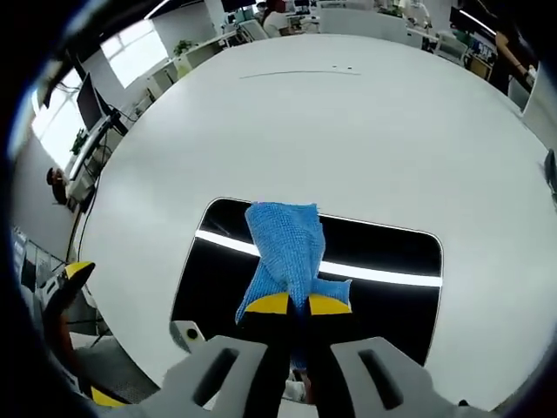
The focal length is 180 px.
the surface at (199, 71) depth from viewpoint - 19.4 inches
the surface at (253, 158) distance to camera - 8.0 inches
greater camera distance (the surface at (365, 121), the surface at (211, 73)) - the surface at (211, 73)
larger camera distance the surface at (146, 212) or the surface at (157, 165) - the surface at (157, 165)
depth of the surface at (279, 146) - 8.1 inches
